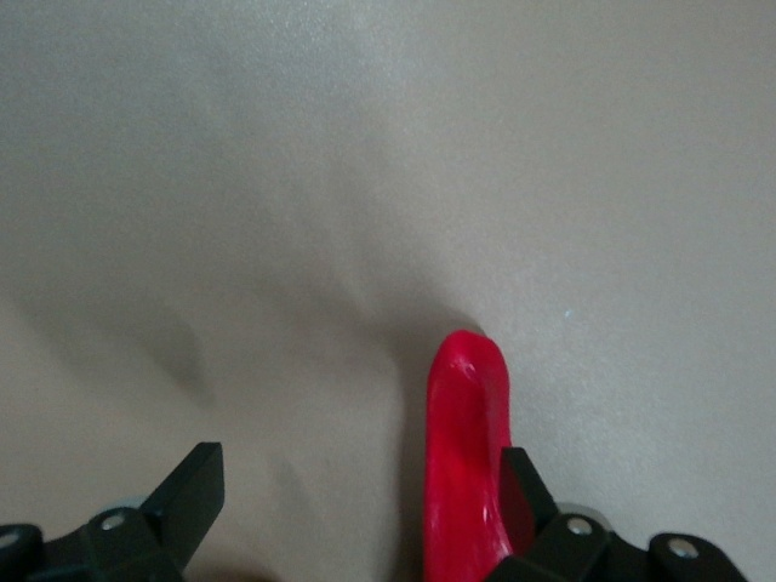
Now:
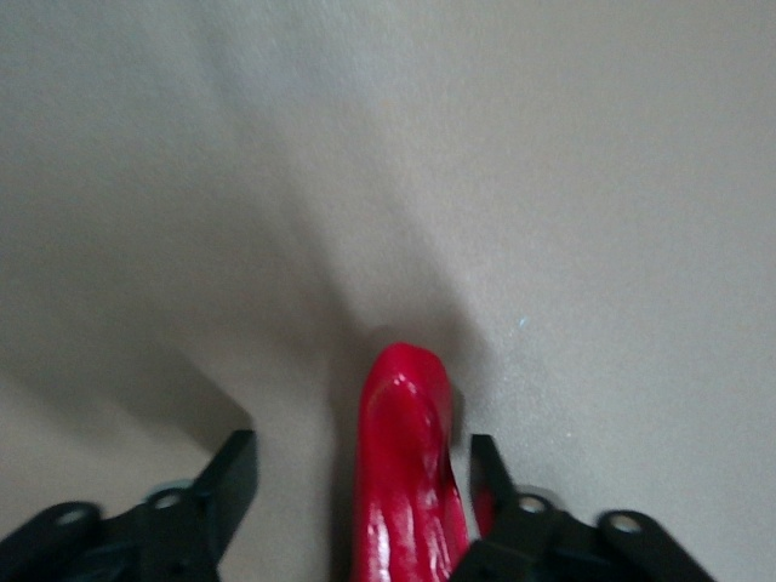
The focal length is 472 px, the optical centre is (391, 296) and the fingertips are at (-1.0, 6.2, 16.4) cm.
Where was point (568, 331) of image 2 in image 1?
[609, 320]
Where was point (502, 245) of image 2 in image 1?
[544, 249]
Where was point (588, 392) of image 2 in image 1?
[633, 373]
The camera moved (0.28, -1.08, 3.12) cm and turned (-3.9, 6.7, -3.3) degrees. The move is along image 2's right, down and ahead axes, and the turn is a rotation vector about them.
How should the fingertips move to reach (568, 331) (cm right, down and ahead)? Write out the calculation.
In image 1: (609, 320)
Lens distortion: small
Without the rotation = (609, 320) rotated by (3.9, -6.7, 3.3) degrees = (544, 298)
Disparity in y = 298 - 331 = -33 px
Pixels from centre = 298 - 296 = 2 px
Depth = (focal length * move down - pixels from centre * move ahead) / disparity = (472 * (-1.08) - 2 * 3.12) / (-33) = (-509.76 - 6.24) / (-33) = -516 / (-33) = 15.6 cm
Right of the camera = (x - centre x) * depth / focal length = (568 - 391) * 15.6 / 472 = 5.8 cm
Down from the camera = (y - centre y) * depth / focal length = (331 - 296) * 15.6 / 472 = 1.2 cm
Offset = (right, down, depth) - fingertips = (5.8, 1.2, 15.6) - (-1.0, 6.2, 16.4) = (6.8, -5.0, -0.8) cm
Would closing now pinch that exact spot? no
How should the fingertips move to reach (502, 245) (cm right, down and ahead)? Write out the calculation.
In image 1: (544, 249)
Lens distortion: small
Without the rotation = (544, 249) rotated by (3.9, -6.7, 3.3) degrees = (489, 225)
Disparity in y = 225 - 245 = -20 px
Pixels from centre = 225 - 296 = -71 px
Depth = (focal length * move down - pixels from centre * move ahead) / disparity = (472 * (-1.08) - (-71) * 3.12) / (-20) = (-509.76 - (-221.52)) / (-20) = -288.24 / (-20) = 14.4 cm
Right of the camera = (x - centre x) * depth / focal length = (502 - 391) * 14.4 / 472 = 3.4 cm
Down from the camera = (y - centre y) * depth / focal length = (245 - 296) * 14.4 / 472 = -1.6 cm
Offset = (right, down, depth) - fingertips = (3.4, -1.6, 14.4) - (-1.0, 6.2, 16.4) = (4.4, -7.8, -2.0) cm
Would closing now pinch that exact spot? no
